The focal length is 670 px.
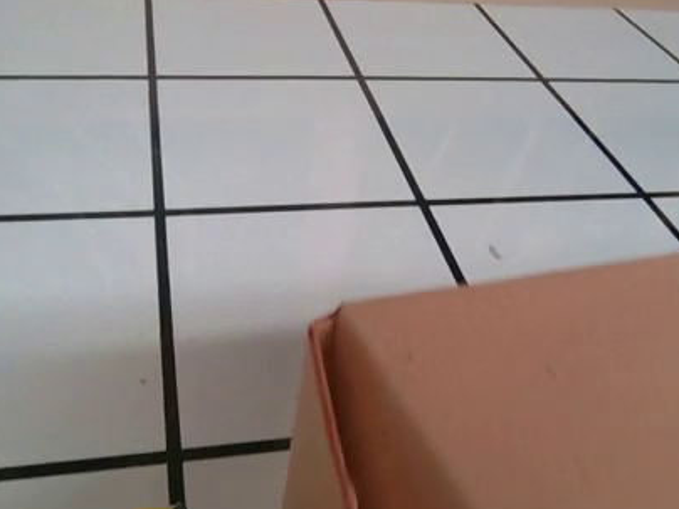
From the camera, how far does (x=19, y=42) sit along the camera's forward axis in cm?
31.7

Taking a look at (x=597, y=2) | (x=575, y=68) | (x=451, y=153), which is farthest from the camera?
(x=597, y=2)

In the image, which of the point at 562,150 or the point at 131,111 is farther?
the point at 562,150

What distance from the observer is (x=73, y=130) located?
268mm

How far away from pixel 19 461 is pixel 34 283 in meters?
0.064

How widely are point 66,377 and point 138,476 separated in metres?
0.038

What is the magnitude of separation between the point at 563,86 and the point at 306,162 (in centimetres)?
16.3

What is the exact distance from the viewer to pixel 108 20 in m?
0.346

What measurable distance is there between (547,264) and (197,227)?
12.6cm

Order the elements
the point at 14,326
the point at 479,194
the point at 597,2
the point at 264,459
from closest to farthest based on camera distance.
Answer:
the point at 264,459
the point at 14,326
the point at 479,194
the point at 597,2

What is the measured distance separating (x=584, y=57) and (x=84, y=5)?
0.276 m

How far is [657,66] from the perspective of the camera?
1.282 feet

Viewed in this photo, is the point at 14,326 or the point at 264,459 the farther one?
the point at 14,326

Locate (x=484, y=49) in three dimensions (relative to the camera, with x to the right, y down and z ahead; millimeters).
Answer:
(80, -113, 379)

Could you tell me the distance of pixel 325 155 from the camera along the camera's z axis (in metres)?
0.278

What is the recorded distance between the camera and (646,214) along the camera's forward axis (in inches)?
10.89

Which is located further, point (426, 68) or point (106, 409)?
point (426, 68)

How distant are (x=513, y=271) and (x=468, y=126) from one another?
9.7 cm

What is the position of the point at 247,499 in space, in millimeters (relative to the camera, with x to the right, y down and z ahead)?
(-23, 60, 159)

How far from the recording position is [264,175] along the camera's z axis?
26.2 cm

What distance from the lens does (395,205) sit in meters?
0.258

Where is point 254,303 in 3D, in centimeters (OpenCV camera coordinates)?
(-2.7, 1.6, 21.0)

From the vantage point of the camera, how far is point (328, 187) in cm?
26.1
